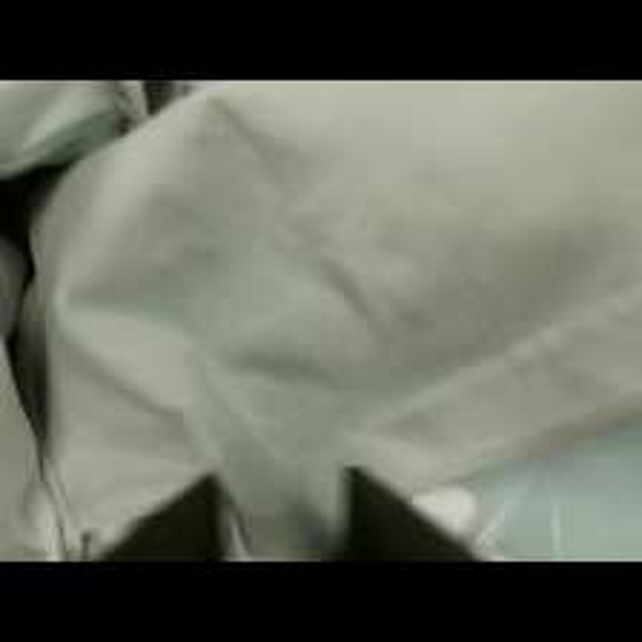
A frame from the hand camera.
Q1. How far is point (391,523) from point (640,227), in meters?
A1. About 0.08 metres.

Q2. Let me know the depth of point (153,528). [meters]
A2. About 0.14 metres.

Q3. What's the depth to point (391,523), in meters?
A3. About 0.15 metres.

Q4. What distance is point (640,227) from the camera at, in meters?
A4. About 0.14 metres.

Q5. Estimate how far from the lens point (141,543) is. [meters]
A5. About 0.14 metres.

